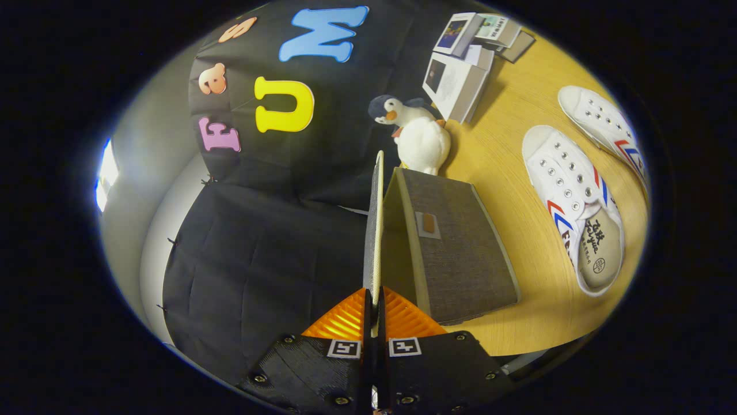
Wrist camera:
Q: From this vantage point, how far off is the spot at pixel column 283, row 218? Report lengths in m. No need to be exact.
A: Looking through the camera, the spot at pixel column 283, row 218 is about 0.99 m away.
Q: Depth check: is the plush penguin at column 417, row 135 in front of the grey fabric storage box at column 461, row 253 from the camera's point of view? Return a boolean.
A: False
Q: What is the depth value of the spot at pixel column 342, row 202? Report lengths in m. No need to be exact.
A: The spot at pixel column 342, row 202 lies at roughly 1.18 m from the camera.
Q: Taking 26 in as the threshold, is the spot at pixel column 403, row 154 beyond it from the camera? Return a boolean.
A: False
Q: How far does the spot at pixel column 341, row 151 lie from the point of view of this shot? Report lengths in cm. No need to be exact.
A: The camera sees the spot at pixel column 341, row 151 at a depth of 86 cm.
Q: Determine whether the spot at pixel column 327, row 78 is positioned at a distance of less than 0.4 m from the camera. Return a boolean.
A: False
